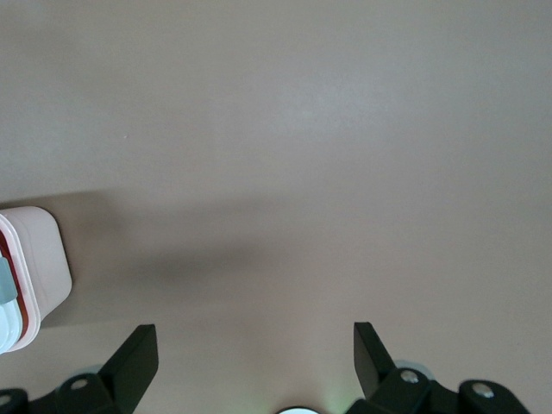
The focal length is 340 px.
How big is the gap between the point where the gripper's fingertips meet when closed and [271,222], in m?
0.47

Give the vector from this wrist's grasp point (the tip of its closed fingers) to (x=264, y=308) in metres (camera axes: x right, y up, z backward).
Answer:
(-0.016, -0.139, -0.501)

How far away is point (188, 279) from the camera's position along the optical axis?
65.5 centimetres

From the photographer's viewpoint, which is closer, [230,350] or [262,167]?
[262,167]

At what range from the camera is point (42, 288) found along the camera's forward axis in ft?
1.79

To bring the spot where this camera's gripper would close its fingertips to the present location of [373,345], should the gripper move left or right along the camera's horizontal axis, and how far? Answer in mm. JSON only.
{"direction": "right", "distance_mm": 47}

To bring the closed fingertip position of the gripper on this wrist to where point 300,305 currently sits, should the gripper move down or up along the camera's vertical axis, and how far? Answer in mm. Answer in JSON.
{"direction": "down", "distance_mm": 134}

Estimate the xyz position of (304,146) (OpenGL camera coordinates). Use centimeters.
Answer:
(4.7, 11.2, -60.3)

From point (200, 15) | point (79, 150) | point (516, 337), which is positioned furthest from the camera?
point (516, 337)

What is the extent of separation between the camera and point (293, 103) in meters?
0.59

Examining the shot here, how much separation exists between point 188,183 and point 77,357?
0.45 metres

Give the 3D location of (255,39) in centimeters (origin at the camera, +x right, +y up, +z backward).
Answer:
(-3.8, 29.1, -57.1)

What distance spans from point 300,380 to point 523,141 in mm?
631

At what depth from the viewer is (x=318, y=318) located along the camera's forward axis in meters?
0.67

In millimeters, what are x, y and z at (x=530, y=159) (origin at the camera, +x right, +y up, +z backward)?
(459, 88, -602)

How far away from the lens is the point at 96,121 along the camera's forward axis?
60.0cm

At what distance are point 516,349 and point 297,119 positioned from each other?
641 millimetres

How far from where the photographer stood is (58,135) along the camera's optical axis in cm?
60.6

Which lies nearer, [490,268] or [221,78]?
[221,78]

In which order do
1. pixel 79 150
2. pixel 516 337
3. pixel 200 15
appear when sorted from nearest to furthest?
pixel 200 15, pixel 79 150, pixel 516 337

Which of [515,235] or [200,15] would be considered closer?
[200,15]

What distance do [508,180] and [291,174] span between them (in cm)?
40.2

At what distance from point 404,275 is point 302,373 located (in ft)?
0.96

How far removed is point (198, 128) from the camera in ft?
1.97

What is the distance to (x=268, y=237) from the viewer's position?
637 mm

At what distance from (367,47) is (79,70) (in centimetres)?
50.6

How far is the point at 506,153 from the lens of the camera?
0.60 meters
